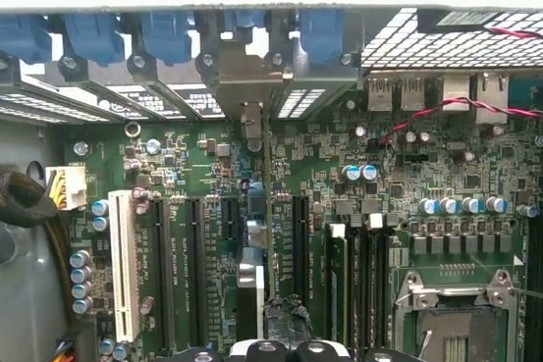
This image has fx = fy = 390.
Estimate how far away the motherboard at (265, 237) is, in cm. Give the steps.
Actual span: about 27.3 cm
Edges: (71, 232), (526, 245)
Span in pixels = sqrt((526 - 71)^2 + (245 - 232)^2) = 455 px
Distance from the camera = focal length * actual span / span in pixels = 390 * 27.3 / 455 = 23.4 cm
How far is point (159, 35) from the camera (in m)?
0.10
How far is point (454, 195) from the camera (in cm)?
22.9
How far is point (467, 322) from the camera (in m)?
0.23
